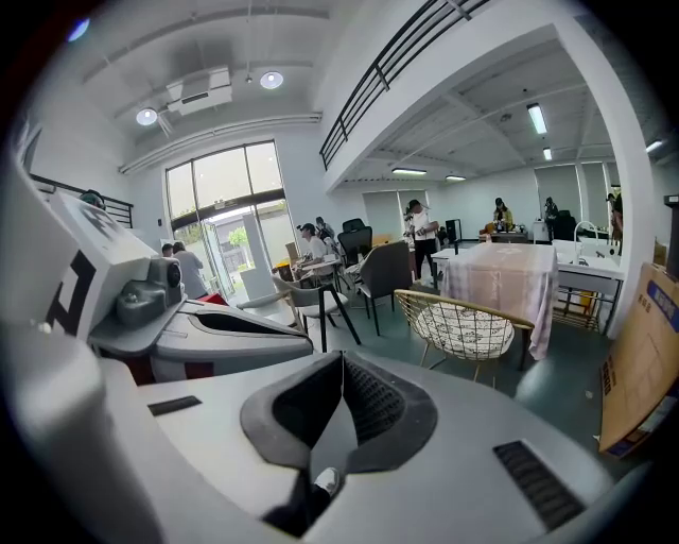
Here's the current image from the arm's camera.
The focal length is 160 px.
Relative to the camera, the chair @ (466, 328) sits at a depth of 56.3cm.
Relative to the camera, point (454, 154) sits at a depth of 300.5cm.
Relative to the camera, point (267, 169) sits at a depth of 382.9cm.
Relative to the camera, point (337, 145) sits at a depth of 319.2cm.
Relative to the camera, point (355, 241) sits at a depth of 227.5cm.
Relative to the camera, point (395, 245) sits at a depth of 108.0cm.
